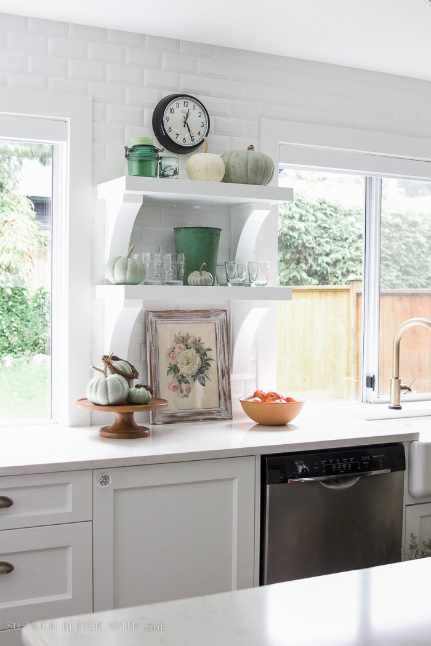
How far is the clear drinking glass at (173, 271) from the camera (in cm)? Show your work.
Opposite edges: (173, 253), (173, 285)
Real span ≈ 12.6 cm
Span in the image = 285 − 253 = 32 px
Focal length ≈ 620 px
Distance from the camera = focal length × real span / span in the image = 620 × 12.6 / 32 = 244.1 cm
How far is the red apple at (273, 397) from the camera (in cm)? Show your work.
Opposite edges: (262, 399), (283, 399)
Real span ≈ 9.1 cm
Span in the image = 283 − 262 = 21 px
Distance from the camera = focal length × real span / span in the image = 620 × 9.1 / 21 = 268.7 cm
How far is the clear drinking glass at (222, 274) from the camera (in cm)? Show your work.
Opposite edges: (219, 263), (222, 285)
Real span ≈ 9.5 cm
Span in the image = √((222 − 219)² + (285 − 263)²) = 22 px
Distance from the camera = focal length × real span / span in the image = 620 × 9.5 / 22 = 267.7 cm
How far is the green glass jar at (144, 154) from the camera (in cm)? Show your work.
Opposite edges: (144, 136), (144, 176)
Real span ≈ 15.2 cm
Span in the image = 176 − 136 = 40 px
Distance from the camera = focal length × real span / span in the image = 620 × 15.2 / 40 = 235.6 cm
